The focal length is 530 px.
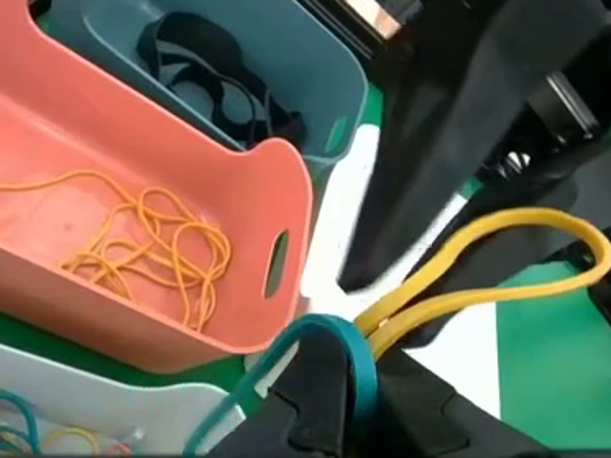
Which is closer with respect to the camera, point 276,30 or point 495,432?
point 495,432

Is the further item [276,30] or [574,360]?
[574,360]

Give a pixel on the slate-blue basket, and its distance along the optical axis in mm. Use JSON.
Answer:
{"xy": [304, 81], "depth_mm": 430}

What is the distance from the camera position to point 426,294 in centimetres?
10.9

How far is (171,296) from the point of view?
0.993 feet

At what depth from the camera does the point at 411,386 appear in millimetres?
74

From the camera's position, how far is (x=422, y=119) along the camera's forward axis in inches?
4.91

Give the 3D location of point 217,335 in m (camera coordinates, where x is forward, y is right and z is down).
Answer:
(0.287, -0.048, 0.059)

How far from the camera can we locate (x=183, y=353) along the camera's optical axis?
23.1 centimetres

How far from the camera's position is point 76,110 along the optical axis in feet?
0.992

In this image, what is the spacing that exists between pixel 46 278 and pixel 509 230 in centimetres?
16.1

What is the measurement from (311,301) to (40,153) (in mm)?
173

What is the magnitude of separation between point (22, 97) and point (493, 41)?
0.887ft

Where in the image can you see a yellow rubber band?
[501,255]

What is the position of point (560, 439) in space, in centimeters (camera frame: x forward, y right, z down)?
(48.5, 23.6, 19.5)

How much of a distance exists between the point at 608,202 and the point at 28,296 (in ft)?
0.677

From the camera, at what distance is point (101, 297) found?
198 mm

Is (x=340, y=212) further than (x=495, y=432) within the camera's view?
Yes

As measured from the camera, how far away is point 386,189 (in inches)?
4.66
